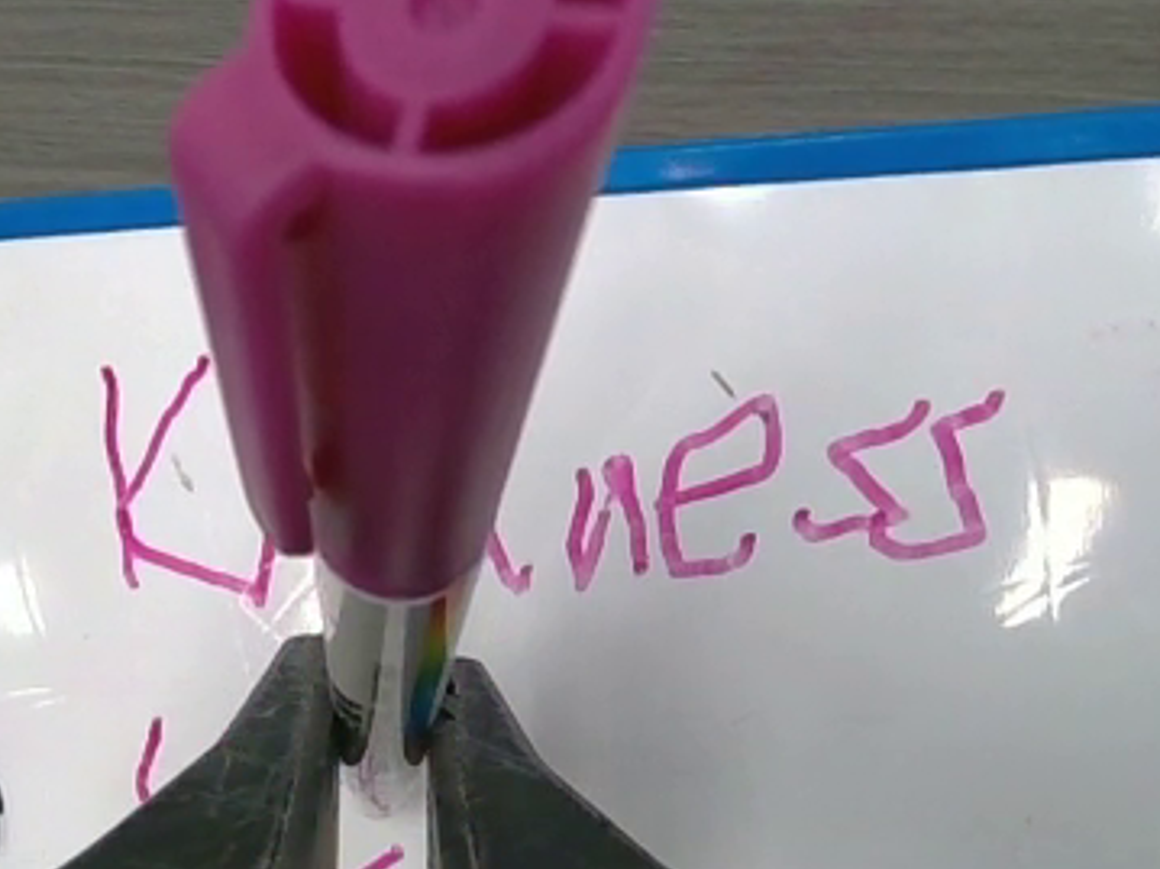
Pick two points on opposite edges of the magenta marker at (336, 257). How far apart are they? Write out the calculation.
True span ~ 1.7 cm
Opposite edges: (181, 210), (551, 324)
Span in pixels = sqrt((551 - 181)**2 + (324 - 210)**2) = 387 px
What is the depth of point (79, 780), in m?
0.213
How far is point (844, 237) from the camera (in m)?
0.158
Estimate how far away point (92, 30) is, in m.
0.421
